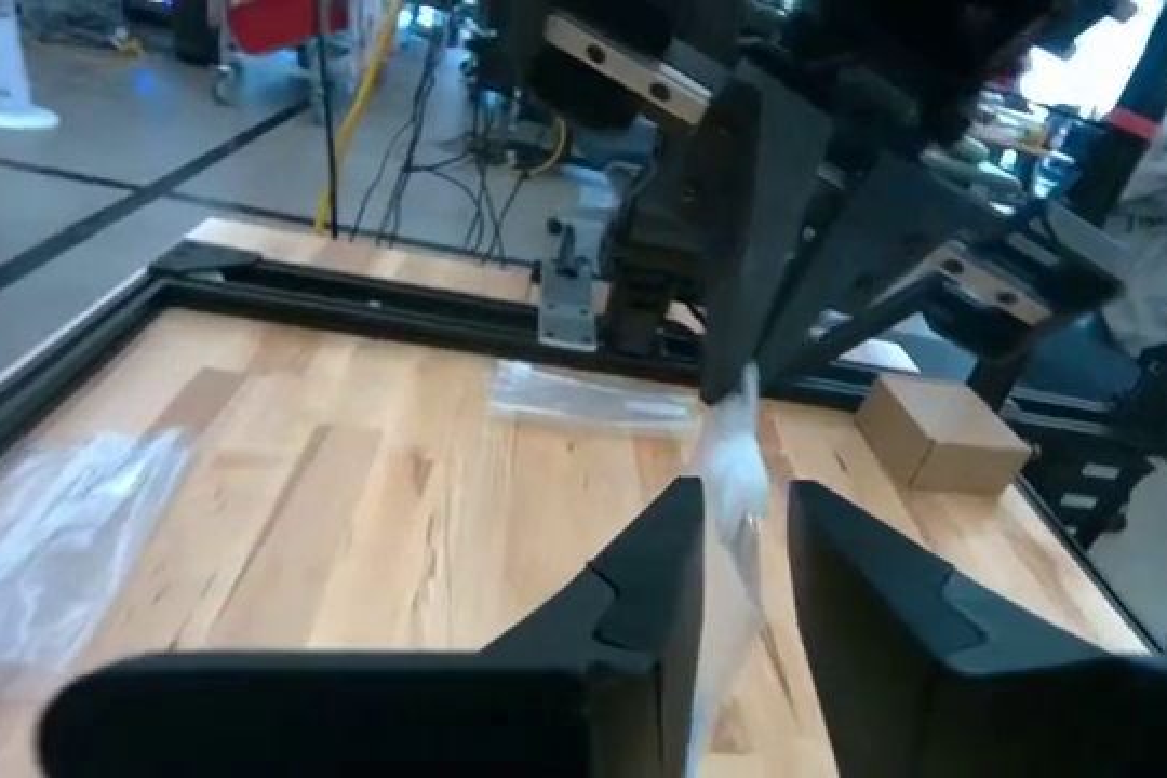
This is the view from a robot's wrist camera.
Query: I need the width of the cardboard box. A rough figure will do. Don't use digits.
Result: one hundred forty-one millimetres
